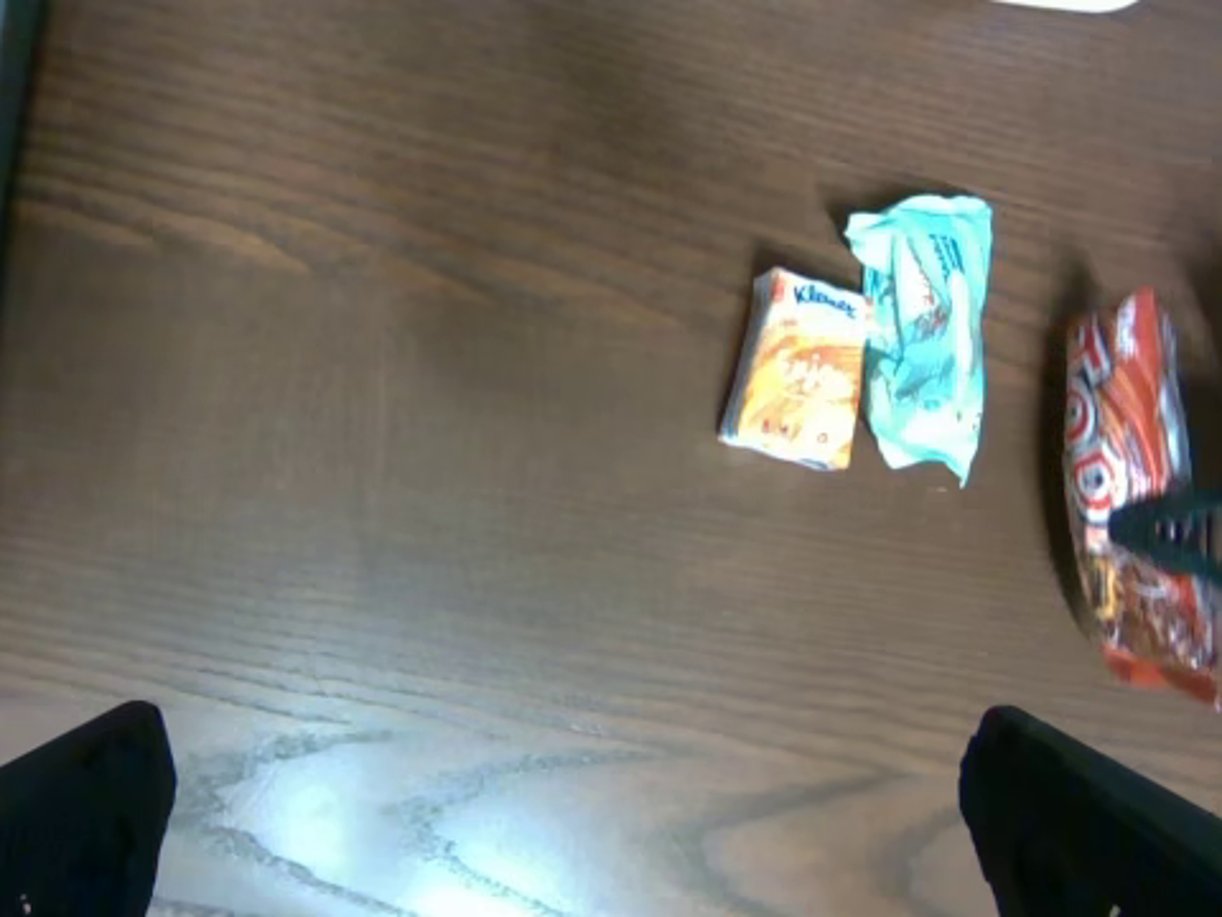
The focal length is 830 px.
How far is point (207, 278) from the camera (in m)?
0.33
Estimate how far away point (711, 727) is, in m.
0.35
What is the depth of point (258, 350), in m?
0.34
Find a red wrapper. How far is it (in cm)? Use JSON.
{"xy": [1151, 612], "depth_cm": 34.9}
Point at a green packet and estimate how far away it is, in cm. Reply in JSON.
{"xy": [920, 243], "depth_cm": 33.6}
